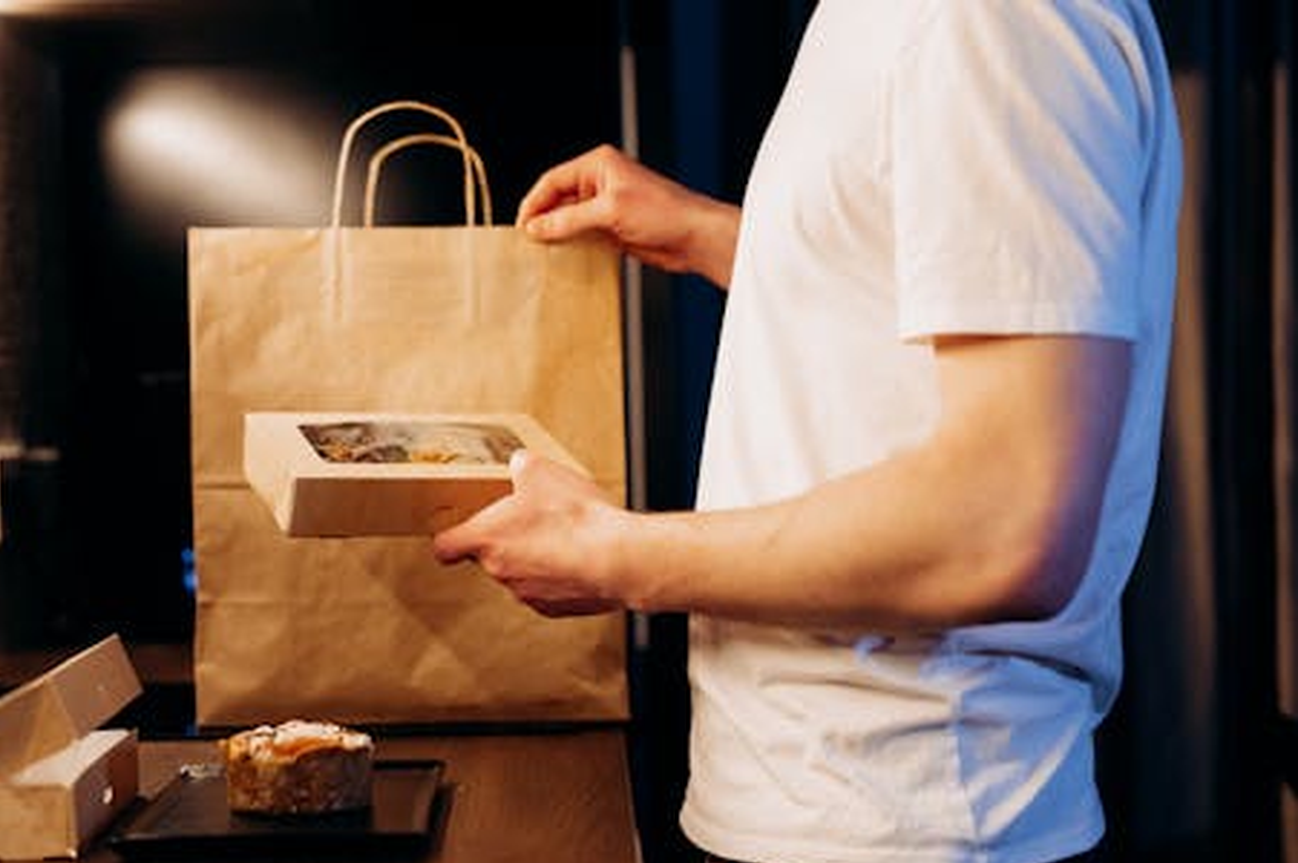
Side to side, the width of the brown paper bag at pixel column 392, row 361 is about 0.30 m.
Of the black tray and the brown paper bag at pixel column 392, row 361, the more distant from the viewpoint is the brown paper bag.
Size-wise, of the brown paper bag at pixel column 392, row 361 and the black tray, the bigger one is the brown paper bag.
